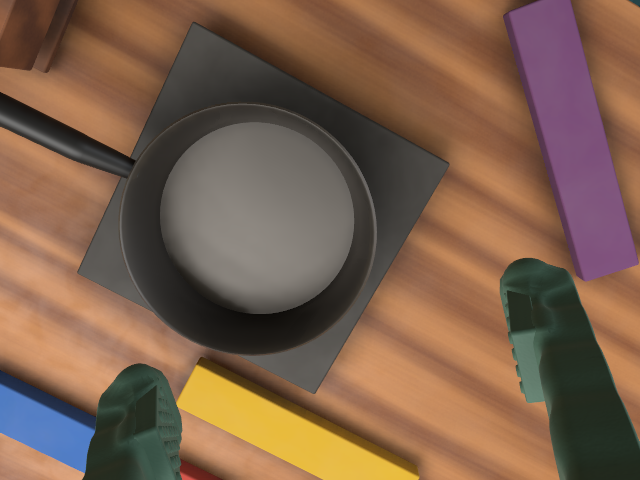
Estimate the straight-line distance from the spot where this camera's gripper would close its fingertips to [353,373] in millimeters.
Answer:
354

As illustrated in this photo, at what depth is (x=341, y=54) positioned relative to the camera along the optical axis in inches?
17.97

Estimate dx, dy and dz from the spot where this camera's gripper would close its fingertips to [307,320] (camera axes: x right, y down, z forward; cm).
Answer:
(-1.4, 2.9, 27.2)

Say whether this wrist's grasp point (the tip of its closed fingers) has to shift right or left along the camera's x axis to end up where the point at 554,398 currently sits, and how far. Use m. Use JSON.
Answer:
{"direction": "right", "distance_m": 0.037}

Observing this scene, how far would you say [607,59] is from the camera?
0.451m

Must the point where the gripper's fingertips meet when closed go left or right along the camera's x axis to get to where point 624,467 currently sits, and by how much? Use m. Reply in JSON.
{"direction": "right", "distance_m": 0.038}

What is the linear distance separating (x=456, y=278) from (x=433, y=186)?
89mm

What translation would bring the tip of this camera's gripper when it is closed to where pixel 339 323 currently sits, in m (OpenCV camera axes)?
(0.011, 0.036, 0.305)

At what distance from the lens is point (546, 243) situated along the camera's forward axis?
0.483 m

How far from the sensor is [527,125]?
464 millimetres

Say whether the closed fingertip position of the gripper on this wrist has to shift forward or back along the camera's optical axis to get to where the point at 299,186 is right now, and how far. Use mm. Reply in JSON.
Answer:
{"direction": "forward", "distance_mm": 277}

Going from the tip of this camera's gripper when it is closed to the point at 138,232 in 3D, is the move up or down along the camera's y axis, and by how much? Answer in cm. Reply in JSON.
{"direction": "up", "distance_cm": 3.7}

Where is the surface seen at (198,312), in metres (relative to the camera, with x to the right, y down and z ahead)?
(-0.094, 0.056, 0.450)

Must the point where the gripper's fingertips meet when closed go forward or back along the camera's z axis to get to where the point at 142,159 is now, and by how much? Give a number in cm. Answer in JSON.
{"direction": "forward", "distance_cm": 22.7}

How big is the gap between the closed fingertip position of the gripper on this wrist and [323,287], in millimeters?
294

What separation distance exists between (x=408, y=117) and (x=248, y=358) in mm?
236

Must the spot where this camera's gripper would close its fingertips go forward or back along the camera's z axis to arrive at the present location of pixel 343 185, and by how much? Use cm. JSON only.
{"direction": "forward", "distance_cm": 27.6}

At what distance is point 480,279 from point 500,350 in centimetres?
6.7

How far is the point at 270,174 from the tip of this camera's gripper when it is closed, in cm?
29.1

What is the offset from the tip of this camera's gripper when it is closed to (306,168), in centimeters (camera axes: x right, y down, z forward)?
(-1.5, -8.6, 27.4)
